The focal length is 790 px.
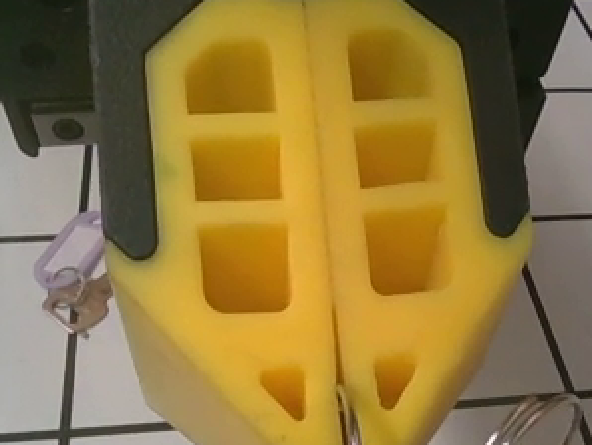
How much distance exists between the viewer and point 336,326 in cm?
8.9

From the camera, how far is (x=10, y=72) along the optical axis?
13.5 centimetres

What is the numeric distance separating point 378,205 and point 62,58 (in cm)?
6.8

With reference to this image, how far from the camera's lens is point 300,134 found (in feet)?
0.314

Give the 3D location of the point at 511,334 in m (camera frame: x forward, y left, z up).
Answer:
(0.330, -0.092, -0.048)

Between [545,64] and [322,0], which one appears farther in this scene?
[545,64]

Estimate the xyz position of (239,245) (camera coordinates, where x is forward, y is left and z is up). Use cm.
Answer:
(9.3, 0.7, -0.3)

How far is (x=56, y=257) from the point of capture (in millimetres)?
347

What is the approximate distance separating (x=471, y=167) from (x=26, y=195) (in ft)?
1.029

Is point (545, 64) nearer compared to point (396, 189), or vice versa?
point (396, 189)

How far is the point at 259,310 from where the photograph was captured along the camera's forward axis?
99mm

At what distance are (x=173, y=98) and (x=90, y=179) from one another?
29.9 centimetres

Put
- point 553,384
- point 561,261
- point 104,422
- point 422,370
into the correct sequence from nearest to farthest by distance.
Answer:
point 422,370, point 104,422, point 553,384, point 561,261

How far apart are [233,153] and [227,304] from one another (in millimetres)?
19

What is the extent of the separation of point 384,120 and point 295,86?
0.012 meters

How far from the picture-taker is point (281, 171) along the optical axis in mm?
94

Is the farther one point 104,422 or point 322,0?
point 104,422

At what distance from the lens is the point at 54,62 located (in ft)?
0.441

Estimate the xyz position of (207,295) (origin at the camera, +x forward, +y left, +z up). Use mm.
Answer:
(96, 11, -9)

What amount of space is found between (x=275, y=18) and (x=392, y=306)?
39 mm

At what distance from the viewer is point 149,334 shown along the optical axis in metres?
0.091

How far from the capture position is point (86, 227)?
0.359m

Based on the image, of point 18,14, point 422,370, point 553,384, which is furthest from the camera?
point 553,384
